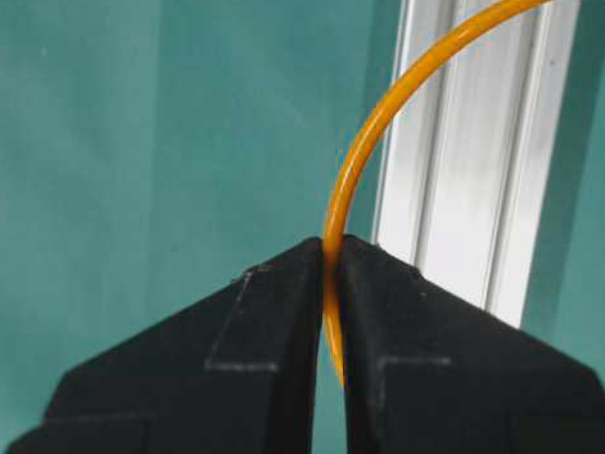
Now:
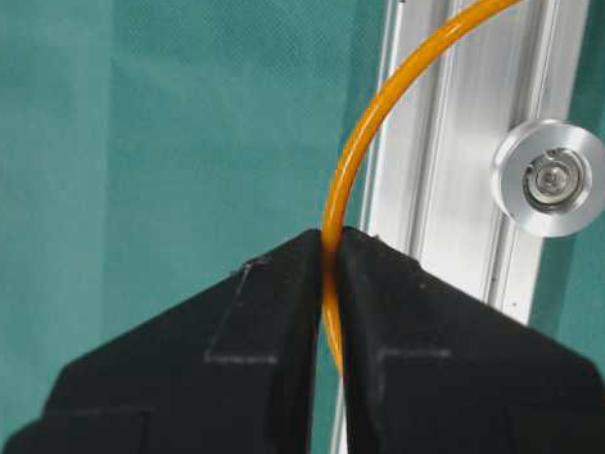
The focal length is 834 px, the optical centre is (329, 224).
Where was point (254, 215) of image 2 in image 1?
out of view
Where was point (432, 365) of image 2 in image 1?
on the gripper
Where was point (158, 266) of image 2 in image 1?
[195, 12]
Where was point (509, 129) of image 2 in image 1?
out of view
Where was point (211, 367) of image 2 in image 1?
on the gripper
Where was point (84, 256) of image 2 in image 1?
[123, 0]
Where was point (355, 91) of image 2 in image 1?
out of view
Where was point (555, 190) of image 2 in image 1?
out of view
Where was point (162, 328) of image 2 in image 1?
on the gripper
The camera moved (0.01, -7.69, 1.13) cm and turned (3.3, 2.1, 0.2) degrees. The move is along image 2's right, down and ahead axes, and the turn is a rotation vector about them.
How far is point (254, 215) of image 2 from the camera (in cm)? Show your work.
Match in image 1: out of view, so can't triangulate
Estimated depth: about 30.0 cm
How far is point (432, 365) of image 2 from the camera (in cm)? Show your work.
Match in image 1: it moves with the camera, so can't triangulate
Estimated depth: about 8.4 cm
